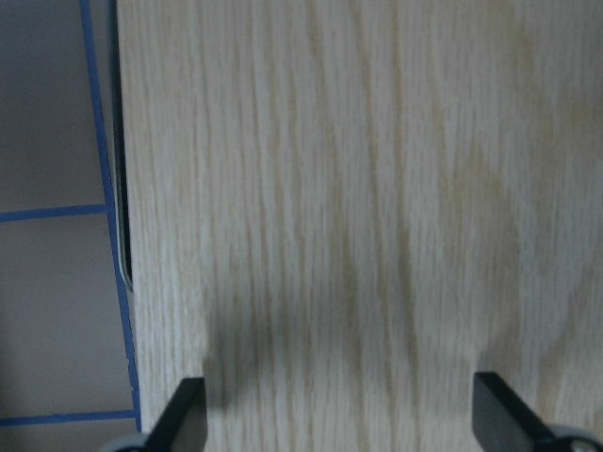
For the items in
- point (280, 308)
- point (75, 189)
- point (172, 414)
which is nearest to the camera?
point (172, 414)

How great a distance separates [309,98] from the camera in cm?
15.2

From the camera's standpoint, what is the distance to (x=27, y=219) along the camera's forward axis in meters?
0.47

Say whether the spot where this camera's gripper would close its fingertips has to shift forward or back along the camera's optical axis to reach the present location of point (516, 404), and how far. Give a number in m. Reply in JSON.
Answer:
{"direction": "back", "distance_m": 0.039}

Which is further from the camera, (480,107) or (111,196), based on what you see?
(111,196)

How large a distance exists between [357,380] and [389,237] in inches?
2.13

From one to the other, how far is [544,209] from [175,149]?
0.13 m

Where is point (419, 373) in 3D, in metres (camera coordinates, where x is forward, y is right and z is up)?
(0.159, 0.043, -0.053)

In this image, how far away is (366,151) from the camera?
153 mm

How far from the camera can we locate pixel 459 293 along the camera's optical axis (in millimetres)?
156

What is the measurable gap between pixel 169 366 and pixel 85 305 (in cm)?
36.8

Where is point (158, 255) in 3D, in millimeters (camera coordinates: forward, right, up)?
(159, -52, -10)

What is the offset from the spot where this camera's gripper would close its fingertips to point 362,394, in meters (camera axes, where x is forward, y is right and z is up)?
(0.001, 0.010, -0.004)

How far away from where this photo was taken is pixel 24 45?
0.45m

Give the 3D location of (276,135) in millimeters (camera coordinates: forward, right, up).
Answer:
(154, -9, 32)

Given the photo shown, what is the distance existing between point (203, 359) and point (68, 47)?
42.3 cm

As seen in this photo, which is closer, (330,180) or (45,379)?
(330,180)

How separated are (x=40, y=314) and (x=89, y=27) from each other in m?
0.31

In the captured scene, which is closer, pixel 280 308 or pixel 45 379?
pixel 280 308

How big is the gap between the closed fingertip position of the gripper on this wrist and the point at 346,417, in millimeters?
13

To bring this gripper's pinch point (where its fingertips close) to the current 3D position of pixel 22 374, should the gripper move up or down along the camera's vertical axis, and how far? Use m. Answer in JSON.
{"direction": "down", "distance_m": 0.107}

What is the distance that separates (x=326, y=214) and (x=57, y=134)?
1.357ft

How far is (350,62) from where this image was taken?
15.0 cm

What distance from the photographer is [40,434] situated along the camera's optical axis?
0.49 m

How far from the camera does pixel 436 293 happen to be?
156mm

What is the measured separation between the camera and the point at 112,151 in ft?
1.51

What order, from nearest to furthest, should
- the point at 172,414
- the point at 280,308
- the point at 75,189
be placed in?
the point at 172,414 → the point at 280,308 → the point at 75,189
